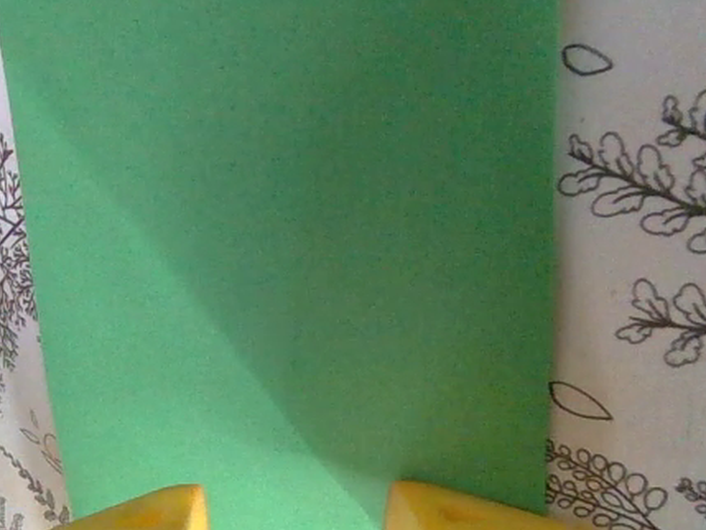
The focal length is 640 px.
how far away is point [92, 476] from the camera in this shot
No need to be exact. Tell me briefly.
The distance between the lens and point [92, 476] is 13 cm.
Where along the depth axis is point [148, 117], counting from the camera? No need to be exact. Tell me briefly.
From where the picture was taken, point [148, 117] is about 10 cm away.
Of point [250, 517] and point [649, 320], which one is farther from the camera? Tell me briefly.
Comparing how far point [649, 320] and point [250, 517] are from the camera, the farther is point [250, 517].
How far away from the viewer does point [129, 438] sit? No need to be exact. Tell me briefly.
The z-distance from the camera to point [129, 438] is 12 cm.
